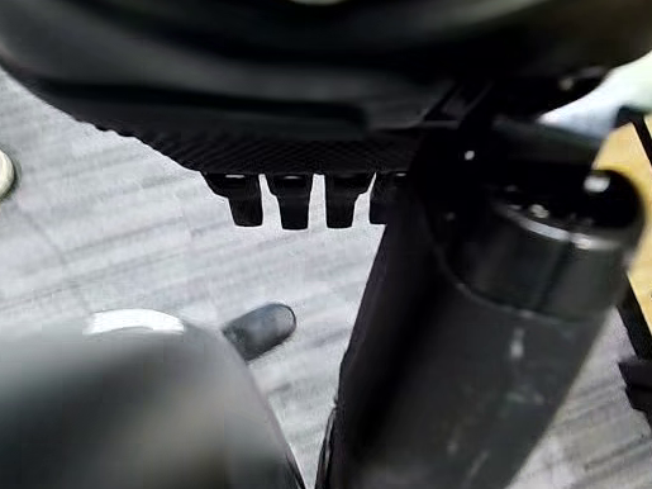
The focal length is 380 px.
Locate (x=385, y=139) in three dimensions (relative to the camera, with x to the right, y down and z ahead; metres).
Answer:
(0.009, -0.016, 0.062)

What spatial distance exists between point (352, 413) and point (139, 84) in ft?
0.196

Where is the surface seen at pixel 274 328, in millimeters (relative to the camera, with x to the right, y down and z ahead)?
(-76, 125, 554)

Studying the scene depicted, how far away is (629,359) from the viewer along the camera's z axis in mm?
650

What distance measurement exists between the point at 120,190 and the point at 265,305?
294 mm

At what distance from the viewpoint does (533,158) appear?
0.051 meters

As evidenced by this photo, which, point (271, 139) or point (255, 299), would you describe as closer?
point (271, 139)

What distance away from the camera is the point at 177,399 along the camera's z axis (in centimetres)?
12.8

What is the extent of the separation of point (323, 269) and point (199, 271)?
7.70 inches

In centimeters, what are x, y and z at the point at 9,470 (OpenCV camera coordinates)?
(-7.1, 5.1, 8.1)

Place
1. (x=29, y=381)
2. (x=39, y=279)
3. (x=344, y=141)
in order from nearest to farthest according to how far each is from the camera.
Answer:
(x=344, y=141) → (x=29, y=381) → (x=39, y=279)

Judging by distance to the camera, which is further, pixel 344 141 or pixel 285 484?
pixel 285 484

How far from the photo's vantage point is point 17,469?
82mm

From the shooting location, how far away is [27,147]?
2.005 ft

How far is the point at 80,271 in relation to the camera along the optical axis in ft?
1.895

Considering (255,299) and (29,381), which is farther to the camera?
(255,299)

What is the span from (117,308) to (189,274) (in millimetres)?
117

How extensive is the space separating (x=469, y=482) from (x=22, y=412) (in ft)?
0.382

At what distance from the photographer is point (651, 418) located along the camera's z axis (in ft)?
2.056

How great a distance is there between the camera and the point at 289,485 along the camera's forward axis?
0.314 ft

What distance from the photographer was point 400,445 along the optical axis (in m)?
0.061

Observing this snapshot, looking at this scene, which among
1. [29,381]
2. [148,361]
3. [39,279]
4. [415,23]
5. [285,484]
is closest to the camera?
[415,23]

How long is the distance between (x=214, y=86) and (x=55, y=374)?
132mm
